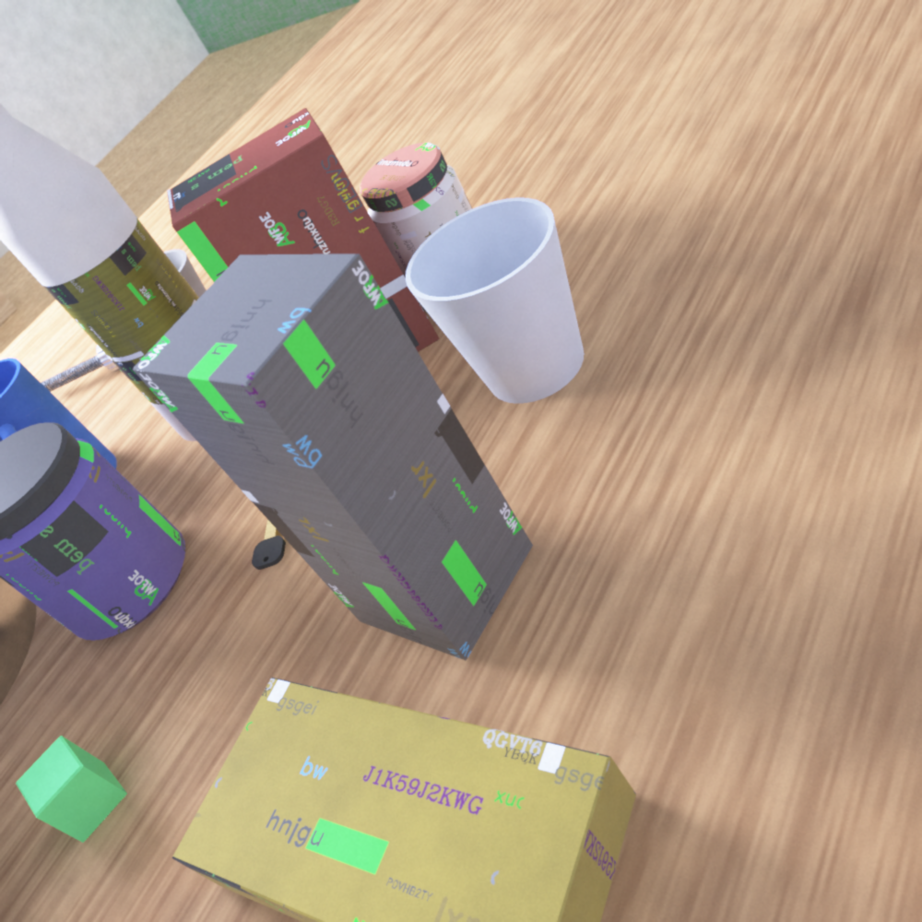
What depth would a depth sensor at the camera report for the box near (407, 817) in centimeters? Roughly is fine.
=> Roughly 33 centimeters from the viewpoint.
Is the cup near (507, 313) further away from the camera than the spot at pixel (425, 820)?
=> Yep
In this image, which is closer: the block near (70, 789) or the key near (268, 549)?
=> The closer one is the block.
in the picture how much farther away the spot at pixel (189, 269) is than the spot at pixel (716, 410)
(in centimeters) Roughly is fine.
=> Roughly 23 centimeters farther from the camera.
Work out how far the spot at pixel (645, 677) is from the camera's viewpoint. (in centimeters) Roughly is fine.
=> Looks like 37 centimeters.
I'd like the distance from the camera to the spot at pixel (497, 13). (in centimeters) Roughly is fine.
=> 101 centimeters from the camera.
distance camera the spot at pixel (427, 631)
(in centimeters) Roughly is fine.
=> It's roughly 41 centimeters from the lens.
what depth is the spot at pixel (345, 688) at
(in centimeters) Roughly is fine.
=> I'd say 44 centimeters.
